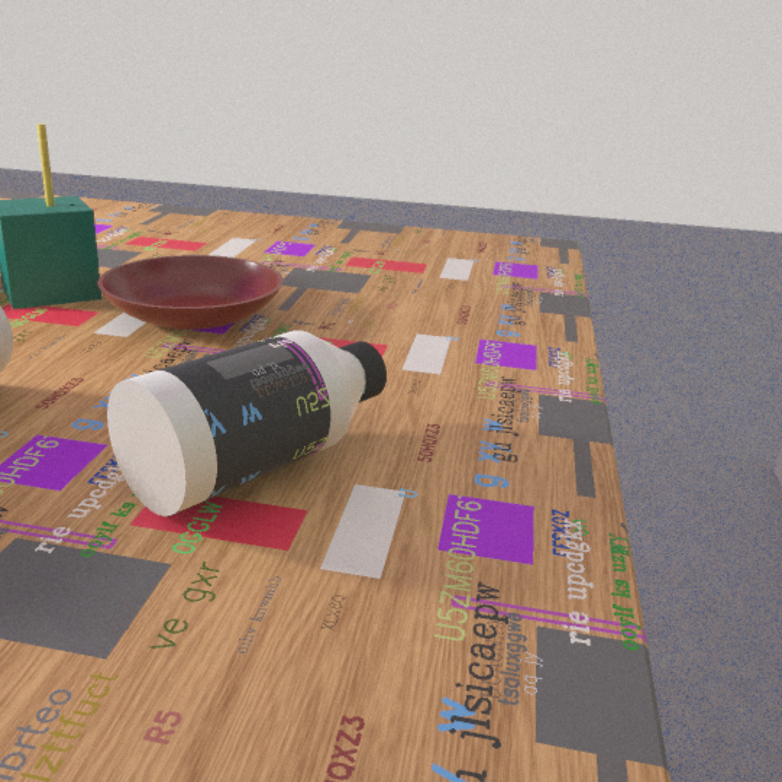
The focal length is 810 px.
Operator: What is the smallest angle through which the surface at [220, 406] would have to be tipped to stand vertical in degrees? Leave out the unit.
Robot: 43
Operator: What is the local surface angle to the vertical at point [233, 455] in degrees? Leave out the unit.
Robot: 1
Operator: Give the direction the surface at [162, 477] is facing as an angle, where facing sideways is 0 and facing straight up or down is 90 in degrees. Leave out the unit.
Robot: 0
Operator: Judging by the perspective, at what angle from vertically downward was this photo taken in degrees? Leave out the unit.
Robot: 66
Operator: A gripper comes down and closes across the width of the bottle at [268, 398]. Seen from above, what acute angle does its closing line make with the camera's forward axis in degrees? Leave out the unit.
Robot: 47
